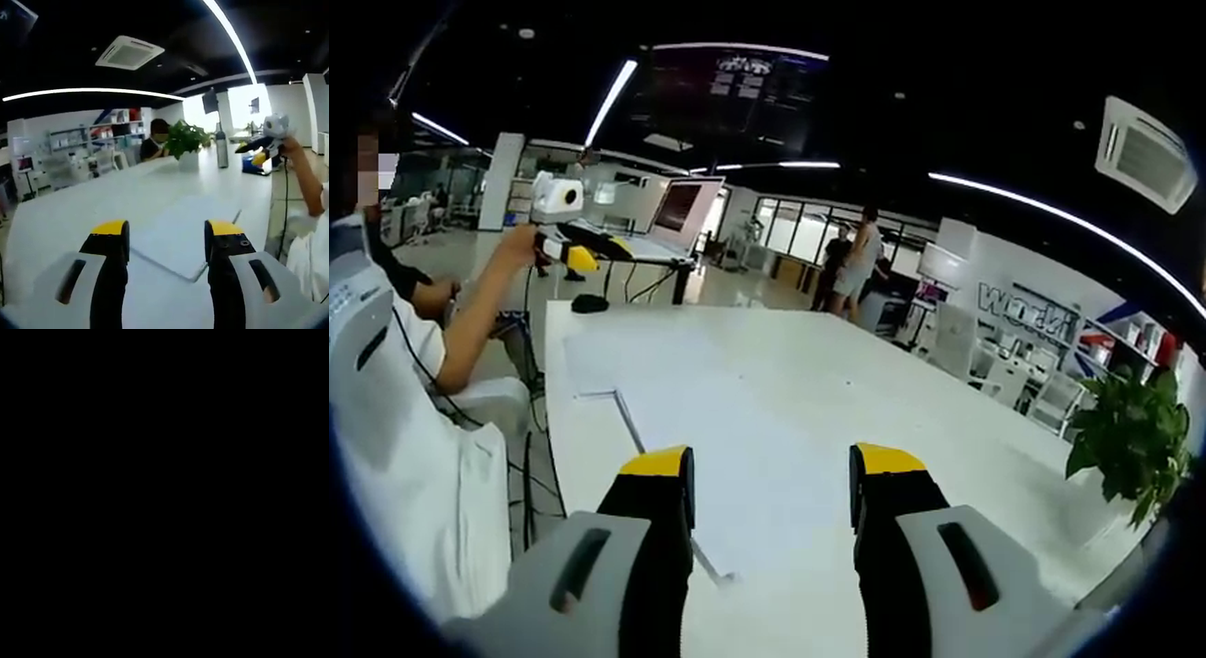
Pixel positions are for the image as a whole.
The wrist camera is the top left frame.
Input: How far off is the surface at (x=133, y=89) from whoever took this picture, in meters? Format: JSON
Output: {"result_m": 4.52}
Input: How far off is the potted plant @ (x=185, y=140) from whoever took this picture, in meters? Format: JSON
Output: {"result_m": 0.92}
Input: How far off is the grey bottle @ (x=222, y=146) from whoever took this picture, in meters? Format: JSON
Output: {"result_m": 0.87}
Input: How far off is the white table @ (x=76, y=219) from whoever took this picture, in meters? Format: JSON
Output: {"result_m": 0.47}
Input: How far off is the surface at (x=118, y=175) from whoever took this picture, in meters? Format: JSON
Output: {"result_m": 1.13}
Input: How far off is the surface at (x=141, y=44) from whoever took this picture, in meters? Format: JSON
Output: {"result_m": 1.71}
Input: Let me know the depth of the surface at (x=93, y=164). (Unit: meters) Format: JSON
Output: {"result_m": 2.91}
Input: i need the depth for the surface at (x=173, y=253)
(Unit: meters) Format: JSON
Output: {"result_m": 0.29}
